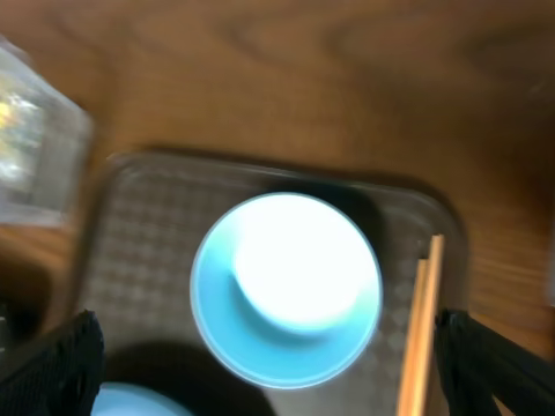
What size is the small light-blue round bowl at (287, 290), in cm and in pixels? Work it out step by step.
Physical size ~ 12.3 cm
Edges: (207, 234), (365, 347)
Size in pixels = sqrt((365 - 207)**2 + (347 - 234)**2) = 194 px
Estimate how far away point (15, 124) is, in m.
0.28
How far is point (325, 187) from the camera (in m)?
0.29
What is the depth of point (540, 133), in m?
0.27
